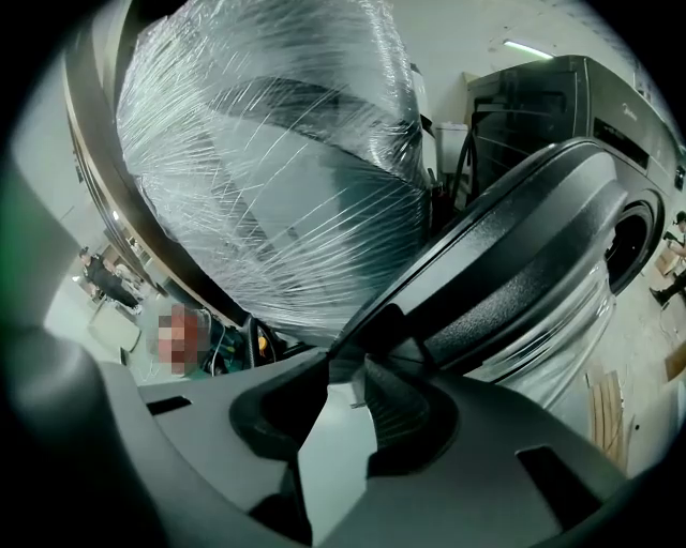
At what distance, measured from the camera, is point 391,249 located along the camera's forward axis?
0.910ft

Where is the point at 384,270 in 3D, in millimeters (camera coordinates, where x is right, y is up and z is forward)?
(75, 12, 308)

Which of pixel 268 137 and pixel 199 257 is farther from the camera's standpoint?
pixel 199 257

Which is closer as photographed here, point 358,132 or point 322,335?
point 358,132

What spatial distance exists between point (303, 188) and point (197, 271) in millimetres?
827

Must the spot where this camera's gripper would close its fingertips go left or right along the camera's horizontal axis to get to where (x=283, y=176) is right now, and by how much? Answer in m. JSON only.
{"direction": "left", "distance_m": 0.076}

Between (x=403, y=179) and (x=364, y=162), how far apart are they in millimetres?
64

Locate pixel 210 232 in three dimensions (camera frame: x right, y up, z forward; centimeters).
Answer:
(-27.5, 8.9, 26.8)

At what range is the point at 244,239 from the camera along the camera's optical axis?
0.879 feet

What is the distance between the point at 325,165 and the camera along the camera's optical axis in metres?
0.18

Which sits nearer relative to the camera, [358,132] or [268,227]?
[358,132]

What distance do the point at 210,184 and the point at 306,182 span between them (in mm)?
163

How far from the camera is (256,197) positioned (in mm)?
210

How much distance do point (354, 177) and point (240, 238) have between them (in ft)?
0.75

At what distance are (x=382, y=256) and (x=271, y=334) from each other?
2.270 ft

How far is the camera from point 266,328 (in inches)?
27.91

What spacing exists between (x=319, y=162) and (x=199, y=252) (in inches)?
14.72

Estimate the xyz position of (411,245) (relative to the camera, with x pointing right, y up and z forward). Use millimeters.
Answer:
(120, 56, 283)

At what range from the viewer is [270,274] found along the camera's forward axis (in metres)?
0.33

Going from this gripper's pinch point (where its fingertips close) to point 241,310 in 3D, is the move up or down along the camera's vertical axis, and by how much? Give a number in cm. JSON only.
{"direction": "down", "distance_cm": 16.7}

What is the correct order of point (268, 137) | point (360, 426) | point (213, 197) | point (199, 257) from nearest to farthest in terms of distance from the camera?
point (268, 137) → point (213, 197) → point (199, 257) → point (360, 426)

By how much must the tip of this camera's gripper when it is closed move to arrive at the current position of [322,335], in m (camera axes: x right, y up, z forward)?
(-0.078, -0.161, 0.455)

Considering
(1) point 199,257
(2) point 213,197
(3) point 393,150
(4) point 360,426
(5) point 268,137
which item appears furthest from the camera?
(4) point 360,426

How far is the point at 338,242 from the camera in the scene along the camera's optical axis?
0.26 m

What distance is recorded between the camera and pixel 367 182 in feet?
0.66

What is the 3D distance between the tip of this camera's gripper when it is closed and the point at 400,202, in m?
0.22

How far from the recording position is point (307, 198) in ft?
0.70
